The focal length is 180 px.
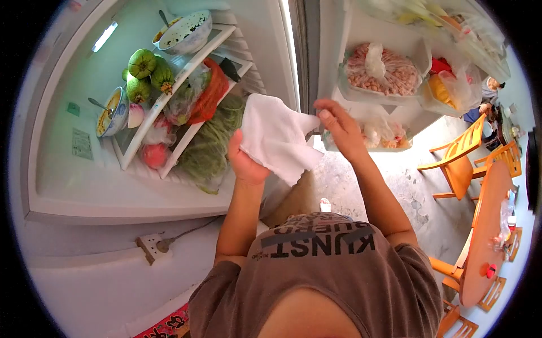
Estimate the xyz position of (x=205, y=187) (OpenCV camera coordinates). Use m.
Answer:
(-0.251, 0.061, 0.590)

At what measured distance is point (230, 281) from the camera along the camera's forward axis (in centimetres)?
23.4

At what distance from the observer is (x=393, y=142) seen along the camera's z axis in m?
0.607

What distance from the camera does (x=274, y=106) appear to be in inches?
10.66

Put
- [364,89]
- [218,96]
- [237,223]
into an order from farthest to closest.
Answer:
[218,96] → [237,223] → [364,89]

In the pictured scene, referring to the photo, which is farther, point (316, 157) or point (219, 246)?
point (219, 246)

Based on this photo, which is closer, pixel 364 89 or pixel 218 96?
pixel 364 89

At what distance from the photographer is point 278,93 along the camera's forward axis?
55.1 centimetres

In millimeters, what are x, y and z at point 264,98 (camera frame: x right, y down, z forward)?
(-18, -120, 273)

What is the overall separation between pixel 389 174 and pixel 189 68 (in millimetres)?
1672

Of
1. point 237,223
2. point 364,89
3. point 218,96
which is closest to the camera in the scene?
point 364,89

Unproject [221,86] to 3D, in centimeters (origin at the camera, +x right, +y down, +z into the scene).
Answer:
(-13.9, -21.7, 39.8)

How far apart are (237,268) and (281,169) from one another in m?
0.196

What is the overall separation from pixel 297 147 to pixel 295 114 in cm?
5.3

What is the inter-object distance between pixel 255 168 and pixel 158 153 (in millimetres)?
271

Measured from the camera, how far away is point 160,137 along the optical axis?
356 mm

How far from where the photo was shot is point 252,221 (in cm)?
36.1

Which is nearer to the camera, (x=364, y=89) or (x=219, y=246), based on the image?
(x=364, y=89)

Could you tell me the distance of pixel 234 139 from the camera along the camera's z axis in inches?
11.13

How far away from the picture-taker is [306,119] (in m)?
0.297

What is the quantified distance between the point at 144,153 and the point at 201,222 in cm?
33.5

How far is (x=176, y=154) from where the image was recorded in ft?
1.385

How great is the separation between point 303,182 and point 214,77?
47.58 inches
